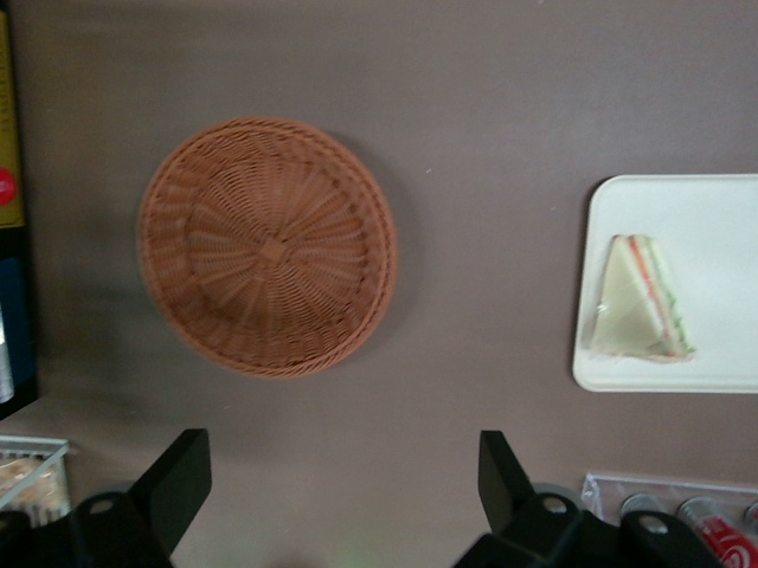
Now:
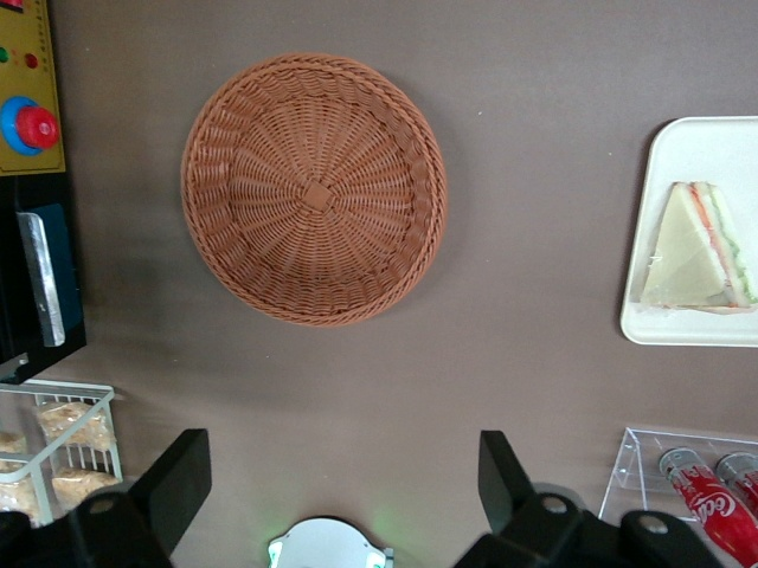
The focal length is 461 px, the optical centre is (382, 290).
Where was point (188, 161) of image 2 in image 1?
[145, 217]
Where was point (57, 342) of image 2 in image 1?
[5, 397]
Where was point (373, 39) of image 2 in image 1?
[325, 103]
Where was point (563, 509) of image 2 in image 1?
on the gripper
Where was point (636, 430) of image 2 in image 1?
[597, 476]
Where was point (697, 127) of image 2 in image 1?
[631, 184]
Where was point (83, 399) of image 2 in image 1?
[34, 455]
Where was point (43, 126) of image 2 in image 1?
[1, 183]
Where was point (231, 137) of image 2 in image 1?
[188, 194]
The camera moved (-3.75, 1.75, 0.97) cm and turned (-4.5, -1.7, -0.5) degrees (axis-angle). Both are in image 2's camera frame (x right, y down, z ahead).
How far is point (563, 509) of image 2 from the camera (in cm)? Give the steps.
Match in image 1: it moves with the camera, so can't triangulate
Estimated depth ≈ 10.2 cm
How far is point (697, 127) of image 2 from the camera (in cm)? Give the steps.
Match in image 1: (631, 184)
Lens distortion: small
With the camera's turn undone = (631, 184) rotated by (4.5, 1.7, 0.5) degrees = (656, 145)
Disparity in x = 656 - 697 = -41 px
Pixels from centre = 656 - 382 = 274 px
Depth = (focal length × move right - pixels from centre × move ahead) / disparity = (461 × (-3.75) - 274 × 0.97) / (-41) = (-1728.75 - 265.78) / (-41) = -1994.53 / (-41) = 48.6 cm
